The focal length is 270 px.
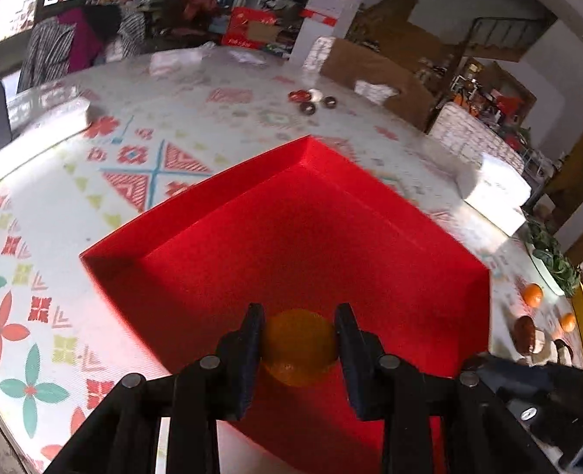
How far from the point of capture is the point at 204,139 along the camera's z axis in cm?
26.0

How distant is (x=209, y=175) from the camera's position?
225 mm

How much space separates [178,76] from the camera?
0.37 metres

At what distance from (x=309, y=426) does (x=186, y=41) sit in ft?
11.37

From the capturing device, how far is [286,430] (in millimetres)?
110

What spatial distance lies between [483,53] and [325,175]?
4964 mm

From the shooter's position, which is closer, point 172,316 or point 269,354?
point 269,354

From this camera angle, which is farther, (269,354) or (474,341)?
(474,341)

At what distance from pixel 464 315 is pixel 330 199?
6.68 inches

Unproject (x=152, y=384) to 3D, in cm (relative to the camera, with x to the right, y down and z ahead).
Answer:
(-4.5, 4.7, 6.8)

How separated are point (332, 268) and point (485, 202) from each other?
0.36 meters

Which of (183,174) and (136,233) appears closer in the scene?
(136,233)

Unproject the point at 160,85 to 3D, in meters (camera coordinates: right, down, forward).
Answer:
(-0.207, -0.237, 0.332)

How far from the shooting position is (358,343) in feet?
0.28

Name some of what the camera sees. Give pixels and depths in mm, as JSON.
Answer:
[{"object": "big round table", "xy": [136, 175], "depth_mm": 197}, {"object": "round orange fruit", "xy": [299, 347], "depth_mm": 96}, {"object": "shallow red rectangular tray", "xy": [313, 226], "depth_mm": 217}]

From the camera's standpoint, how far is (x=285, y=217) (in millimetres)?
213

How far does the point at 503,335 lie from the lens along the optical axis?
21.1 centimetres

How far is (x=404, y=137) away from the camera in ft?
1.65
